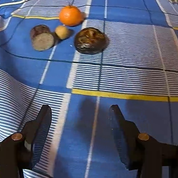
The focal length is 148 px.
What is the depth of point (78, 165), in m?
0.126
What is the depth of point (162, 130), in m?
0.138
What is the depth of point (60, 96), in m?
0.179
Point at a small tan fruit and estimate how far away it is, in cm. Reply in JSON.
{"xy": [62, 32], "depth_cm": 23.3}
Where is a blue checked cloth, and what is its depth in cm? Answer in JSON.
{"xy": [155, 69], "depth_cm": 19.1}
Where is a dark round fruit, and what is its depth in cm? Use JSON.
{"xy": [89, 40], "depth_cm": 20.6}
